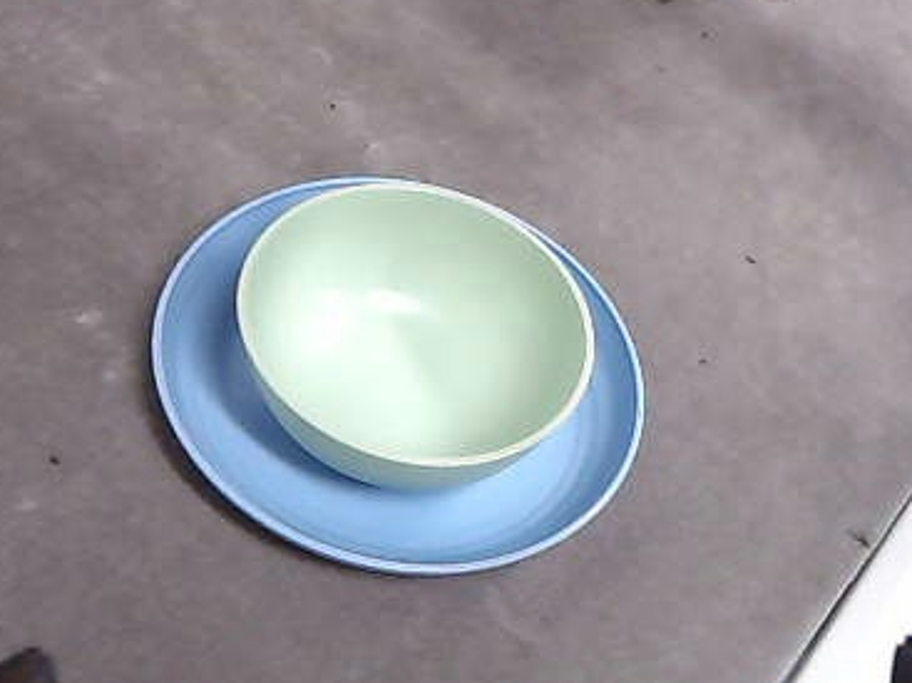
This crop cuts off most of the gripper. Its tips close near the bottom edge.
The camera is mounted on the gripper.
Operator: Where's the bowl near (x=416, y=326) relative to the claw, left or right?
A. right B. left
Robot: B
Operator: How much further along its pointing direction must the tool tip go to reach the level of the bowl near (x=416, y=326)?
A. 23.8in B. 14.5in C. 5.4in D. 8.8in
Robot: B
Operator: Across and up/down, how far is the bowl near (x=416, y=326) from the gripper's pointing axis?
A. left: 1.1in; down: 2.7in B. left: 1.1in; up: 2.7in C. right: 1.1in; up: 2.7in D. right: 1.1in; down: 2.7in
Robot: A
